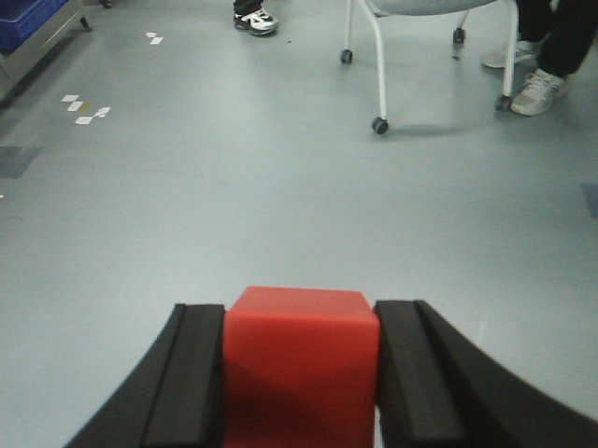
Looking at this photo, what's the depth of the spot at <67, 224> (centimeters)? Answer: 152.3 centimeters.
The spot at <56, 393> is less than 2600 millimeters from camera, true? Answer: Yes.
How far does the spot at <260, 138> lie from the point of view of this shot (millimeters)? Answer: 1687 millimeters.
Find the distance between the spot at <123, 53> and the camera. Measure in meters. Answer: 2.231 meters.
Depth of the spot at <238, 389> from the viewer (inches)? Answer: 4.1 inches.
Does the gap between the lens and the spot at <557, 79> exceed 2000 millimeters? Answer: No.
